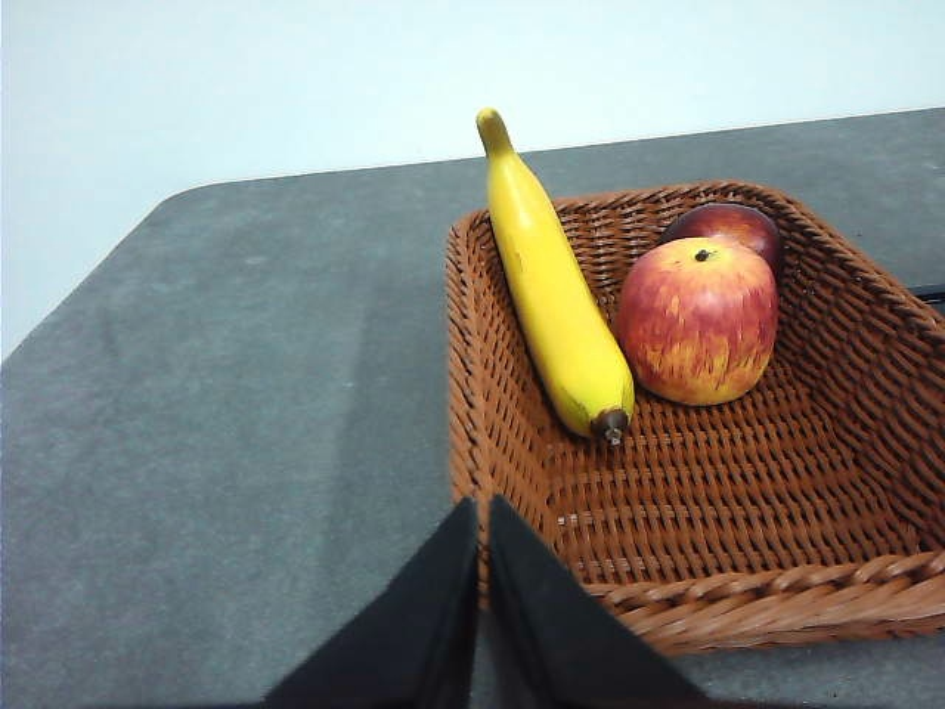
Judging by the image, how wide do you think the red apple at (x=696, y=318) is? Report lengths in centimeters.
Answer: 6.8 cm
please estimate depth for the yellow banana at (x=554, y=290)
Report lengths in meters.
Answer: 0.326 m
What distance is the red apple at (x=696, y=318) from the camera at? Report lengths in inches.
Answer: 11.0 in
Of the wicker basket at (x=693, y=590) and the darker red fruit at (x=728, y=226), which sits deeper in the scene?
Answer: the darker red fruit
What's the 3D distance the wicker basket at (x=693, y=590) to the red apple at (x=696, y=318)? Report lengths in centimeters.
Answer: 13.3 cm
